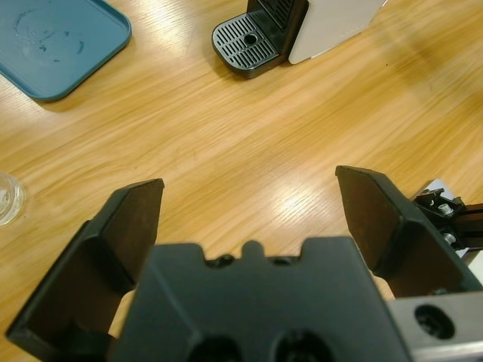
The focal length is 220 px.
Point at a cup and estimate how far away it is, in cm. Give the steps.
Pixel: (9, 197)
Edges: (12, 176), (12, 220)
Span in the image = 220 - 176 = 44 px
Physical span ~ 5.2 cm
Distance from the camera = focal length * physical span / span in the image = 220 * 5.2 / 44 = 26.0 cm
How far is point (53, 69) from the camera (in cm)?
28.8
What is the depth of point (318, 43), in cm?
33.1
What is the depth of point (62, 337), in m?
0.06
